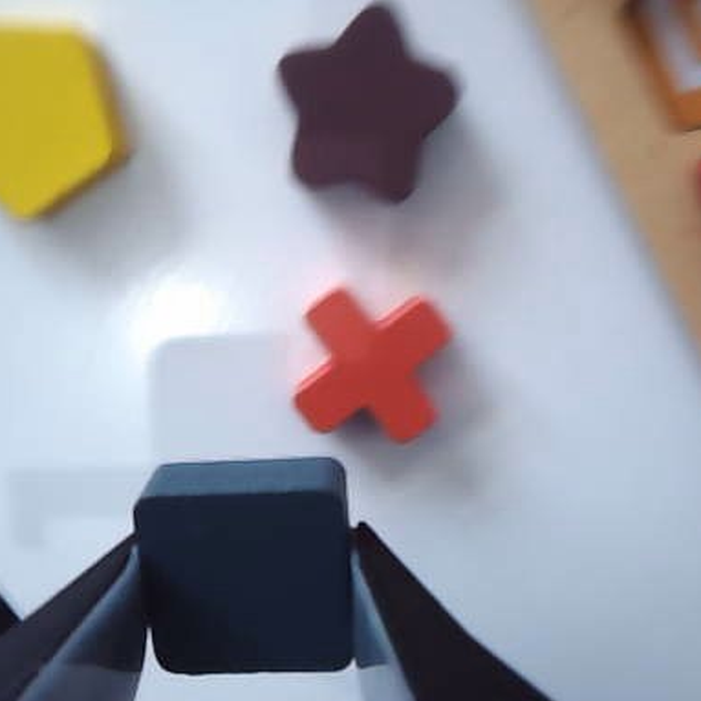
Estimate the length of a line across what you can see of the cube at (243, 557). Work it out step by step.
True size ≈ 3.0 cm
Endpoints: (240, 460), (247, 672)
Size in the image = √((247 - 240)² + (672 - 460)²) = 212 px
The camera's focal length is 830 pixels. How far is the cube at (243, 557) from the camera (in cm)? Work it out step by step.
Depth = focal length × true size / size in the image = 830 × 3.0 / 212 = 11.7 cm
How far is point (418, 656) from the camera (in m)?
0.077
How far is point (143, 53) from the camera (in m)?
0.162
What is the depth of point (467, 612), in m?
0.190
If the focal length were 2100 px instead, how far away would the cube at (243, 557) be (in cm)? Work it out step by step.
Depth = focal length × true size / size in the image = 2100 × 3.0 / 212 = 29.7 cm
